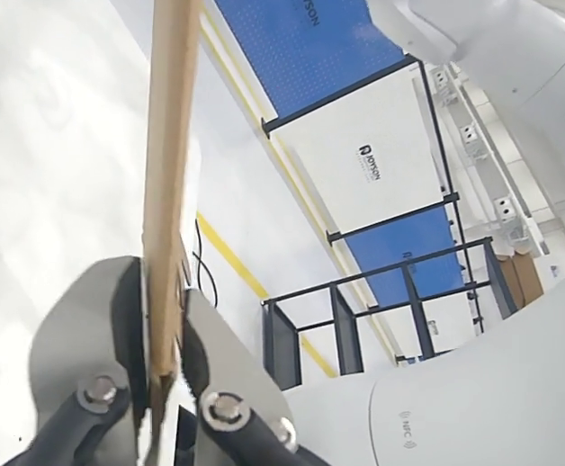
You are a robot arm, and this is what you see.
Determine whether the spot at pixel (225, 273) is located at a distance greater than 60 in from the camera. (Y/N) Y
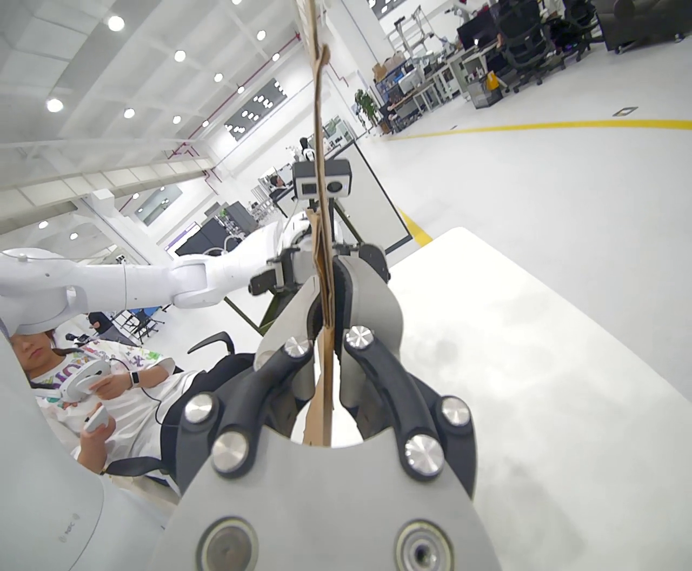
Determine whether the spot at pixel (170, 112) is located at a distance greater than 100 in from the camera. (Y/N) Y
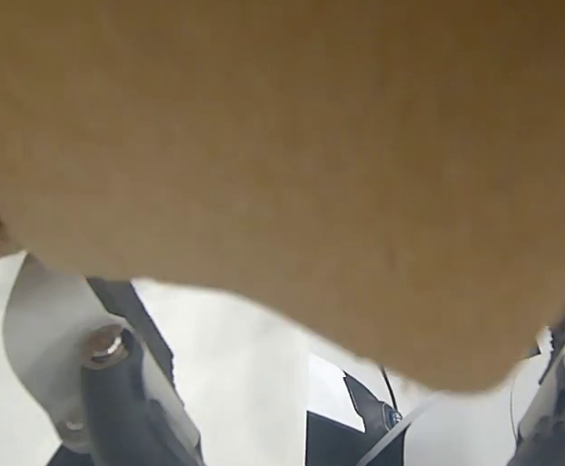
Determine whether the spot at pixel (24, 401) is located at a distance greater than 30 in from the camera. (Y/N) N
